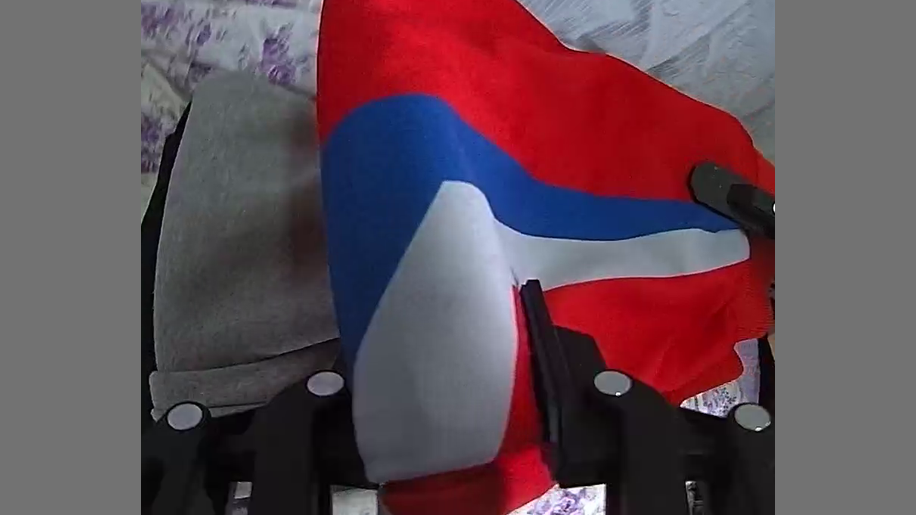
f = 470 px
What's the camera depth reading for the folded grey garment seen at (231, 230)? Approx. 7.3 inches
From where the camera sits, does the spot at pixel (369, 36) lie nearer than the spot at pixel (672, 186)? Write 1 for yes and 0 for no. 1
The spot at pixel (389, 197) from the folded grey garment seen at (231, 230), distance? Approx. 4.9 inches
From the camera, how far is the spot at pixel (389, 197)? Approx. 3.6 inches
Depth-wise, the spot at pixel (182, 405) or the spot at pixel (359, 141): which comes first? The spot at pixel (182, 405)
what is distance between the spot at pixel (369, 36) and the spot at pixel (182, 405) Approx. 4.0 inches
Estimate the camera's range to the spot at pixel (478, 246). Approx. 3.4 inches
